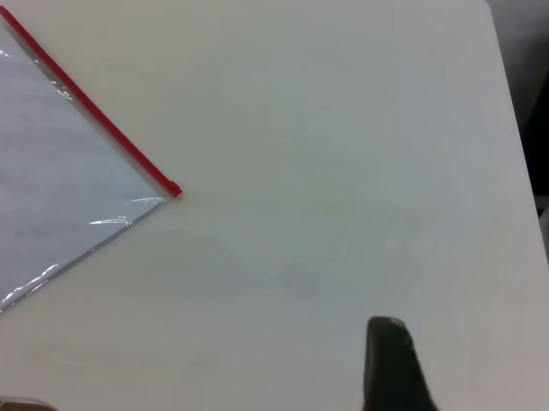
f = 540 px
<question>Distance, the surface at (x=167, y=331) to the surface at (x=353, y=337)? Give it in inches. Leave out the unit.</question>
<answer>6.4</answer>
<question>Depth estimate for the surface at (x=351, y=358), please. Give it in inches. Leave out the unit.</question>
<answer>18.6</answer>
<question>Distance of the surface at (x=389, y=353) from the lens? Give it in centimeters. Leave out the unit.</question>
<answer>10.5</answer>
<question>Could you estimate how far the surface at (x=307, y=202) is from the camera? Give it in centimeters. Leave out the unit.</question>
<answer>55.2</answer>
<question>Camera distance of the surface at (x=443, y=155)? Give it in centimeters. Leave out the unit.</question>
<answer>59.7</answer>
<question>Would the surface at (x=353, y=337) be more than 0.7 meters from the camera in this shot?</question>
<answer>No</answer>
